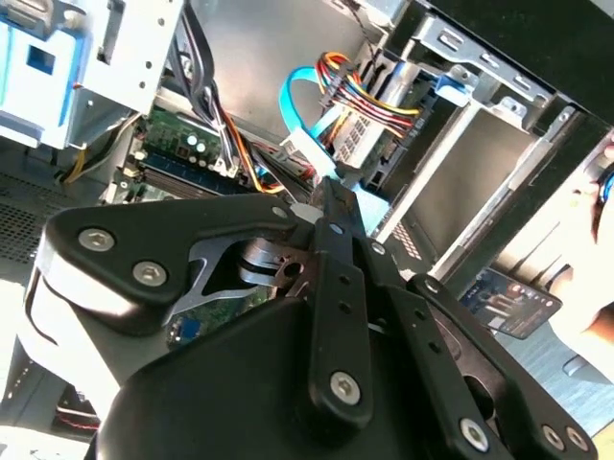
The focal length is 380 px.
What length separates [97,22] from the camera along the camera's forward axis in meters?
0.165

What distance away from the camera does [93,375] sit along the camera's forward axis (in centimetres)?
6.7

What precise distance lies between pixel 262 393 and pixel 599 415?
110.76 inches

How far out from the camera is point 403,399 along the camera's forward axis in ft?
0.249

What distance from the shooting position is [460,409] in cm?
6.9

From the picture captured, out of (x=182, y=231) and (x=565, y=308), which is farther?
(x=565, y=308)

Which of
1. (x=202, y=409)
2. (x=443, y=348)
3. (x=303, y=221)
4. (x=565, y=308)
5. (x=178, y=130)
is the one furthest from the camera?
(x=565, y=308)

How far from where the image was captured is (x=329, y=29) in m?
0.321

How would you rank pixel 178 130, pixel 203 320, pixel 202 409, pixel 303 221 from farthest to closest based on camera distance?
pixel 203 320 → pixel 178 130 → pixel 303 221 → pixel 202 409

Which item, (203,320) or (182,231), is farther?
(203,320)

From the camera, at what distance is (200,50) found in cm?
21.0

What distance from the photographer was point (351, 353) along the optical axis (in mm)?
72

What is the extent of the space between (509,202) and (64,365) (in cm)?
22.5

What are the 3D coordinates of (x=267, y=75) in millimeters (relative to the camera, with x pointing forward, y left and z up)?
(336, 34, 136)

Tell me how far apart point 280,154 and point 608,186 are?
345 mm

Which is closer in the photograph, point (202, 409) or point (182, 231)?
point (202, 409)

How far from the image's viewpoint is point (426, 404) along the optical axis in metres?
0.070

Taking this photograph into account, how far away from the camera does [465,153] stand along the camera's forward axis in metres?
0.298

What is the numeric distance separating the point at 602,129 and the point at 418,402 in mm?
202

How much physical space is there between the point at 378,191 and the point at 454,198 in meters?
0.097

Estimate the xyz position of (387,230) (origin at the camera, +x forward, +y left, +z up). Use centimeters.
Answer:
(24.3, -5.2, -0.2)

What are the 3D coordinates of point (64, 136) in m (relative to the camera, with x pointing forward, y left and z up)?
(0.190, 0.122, 0.046)

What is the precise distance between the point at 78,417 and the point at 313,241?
12.28 inches
